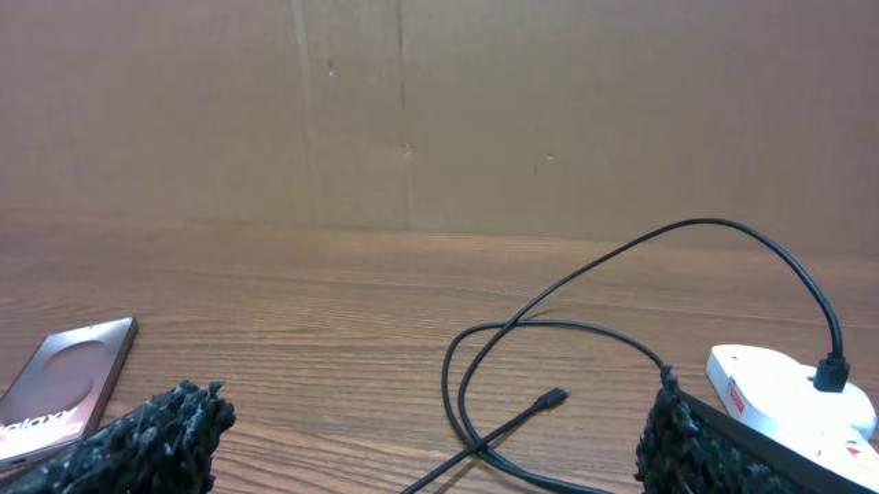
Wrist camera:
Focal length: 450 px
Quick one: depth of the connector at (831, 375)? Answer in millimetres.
The range from the camera to the connector at (831, 375) is 263 millimeters.
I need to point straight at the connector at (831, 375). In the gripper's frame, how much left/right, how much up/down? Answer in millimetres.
The in-plane displacement from the gripper axis to the connector at (831, 375) amounts to 235 millimeters to the right and 109 millimeters down.
